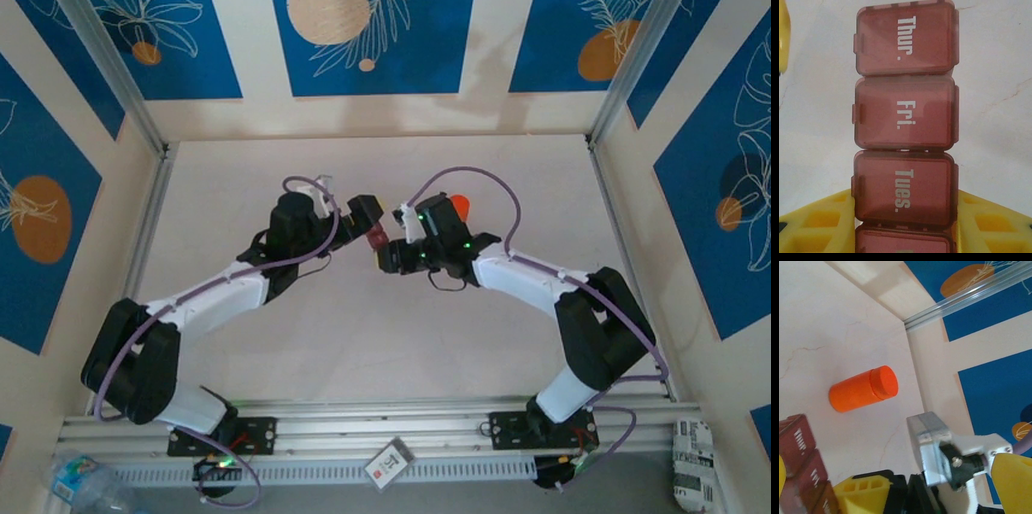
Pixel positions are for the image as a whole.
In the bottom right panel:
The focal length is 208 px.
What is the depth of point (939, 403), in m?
0.713
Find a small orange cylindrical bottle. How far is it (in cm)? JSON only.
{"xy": [864, 390], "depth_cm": 31.2}
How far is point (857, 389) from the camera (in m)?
0.319
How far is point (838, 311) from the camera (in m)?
0.441
